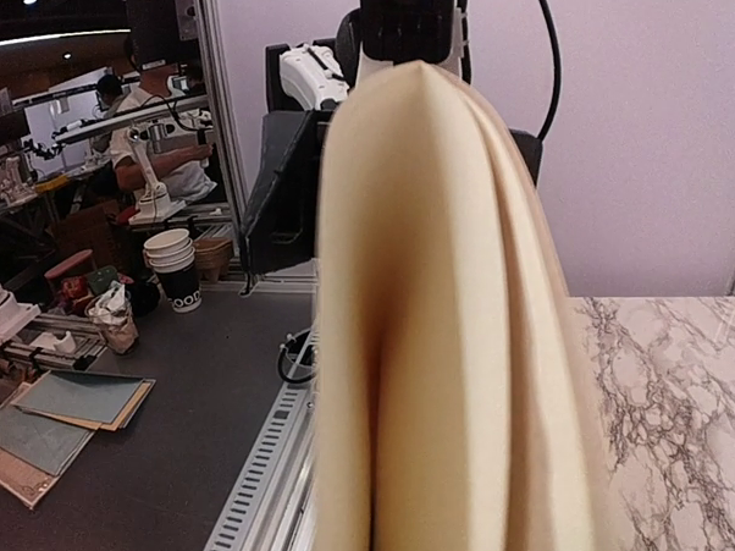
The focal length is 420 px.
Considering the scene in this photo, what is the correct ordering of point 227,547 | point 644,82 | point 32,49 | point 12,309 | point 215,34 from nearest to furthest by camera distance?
point 227,547 → point 644,82 → point 215,34 → point 12,309 → point 32,49

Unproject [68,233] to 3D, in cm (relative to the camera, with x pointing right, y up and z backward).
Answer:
(-217.1, 30.0, -252.1)

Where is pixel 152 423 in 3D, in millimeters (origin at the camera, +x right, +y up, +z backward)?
(-294, -203, -500)

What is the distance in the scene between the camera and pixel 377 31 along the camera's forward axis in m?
0.15

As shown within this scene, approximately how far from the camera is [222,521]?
372mm

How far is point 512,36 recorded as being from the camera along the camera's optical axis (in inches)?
21.91

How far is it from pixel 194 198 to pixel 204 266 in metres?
0.68

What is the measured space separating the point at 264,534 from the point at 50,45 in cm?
484.0

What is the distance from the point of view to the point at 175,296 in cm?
73.6

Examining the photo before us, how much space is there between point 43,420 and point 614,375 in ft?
2.75

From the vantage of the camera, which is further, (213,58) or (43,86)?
(43,86)

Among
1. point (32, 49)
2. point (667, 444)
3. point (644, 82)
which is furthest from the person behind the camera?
point (32, 49)

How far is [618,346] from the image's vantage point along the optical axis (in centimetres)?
55.3

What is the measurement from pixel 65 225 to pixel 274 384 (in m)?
2.88

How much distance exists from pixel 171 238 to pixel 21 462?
0.46m

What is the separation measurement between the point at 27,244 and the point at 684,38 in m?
3.76

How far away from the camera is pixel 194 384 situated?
572 millimetres

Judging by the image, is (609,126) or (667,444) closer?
(667,444)

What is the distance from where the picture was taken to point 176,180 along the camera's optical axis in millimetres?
1422

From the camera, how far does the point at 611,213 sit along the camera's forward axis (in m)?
0.66

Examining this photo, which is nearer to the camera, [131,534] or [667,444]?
[131,534]

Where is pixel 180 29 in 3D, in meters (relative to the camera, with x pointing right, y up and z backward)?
(-0.391, 0.516, -0.719)

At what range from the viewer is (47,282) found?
7.675 ft
